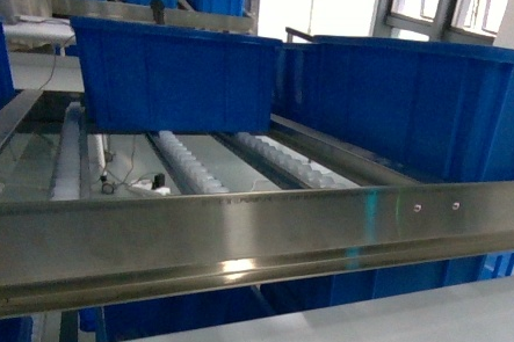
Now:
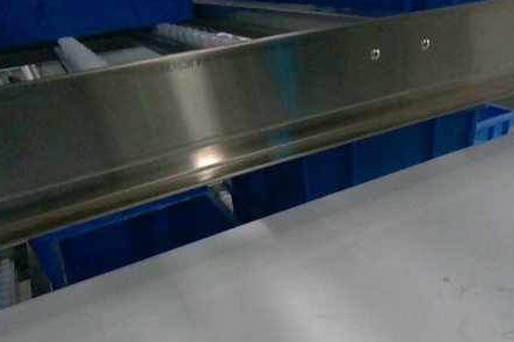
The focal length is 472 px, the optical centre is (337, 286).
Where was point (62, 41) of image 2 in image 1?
[162, 133]
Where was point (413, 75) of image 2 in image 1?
[443, 226]
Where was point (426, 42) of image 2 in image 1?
[456, 204]
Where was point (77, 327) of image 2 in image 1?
out of view
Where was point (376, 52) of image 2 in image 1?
[418, 207]
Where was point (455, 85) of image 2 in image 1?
[474, 236]
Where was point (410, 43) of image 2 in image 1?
[444, 204]
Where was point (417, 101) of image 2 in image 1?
[442, 244]
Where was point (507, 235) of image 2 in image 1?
out of view
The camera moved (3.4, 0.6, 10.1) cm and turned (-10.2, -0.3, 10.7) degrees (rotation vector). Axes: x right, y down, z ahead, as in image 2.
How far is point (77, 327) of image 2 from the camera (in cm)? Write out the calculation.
Same point in image 1: out of view, so can't triangulate
Depth by eye ≈ 37.6 cm
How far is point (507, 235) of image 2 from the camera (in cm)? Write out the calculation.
Same point in image 1: out of view, so can't triangulate
Depth by eye ≈ 46.7 cm
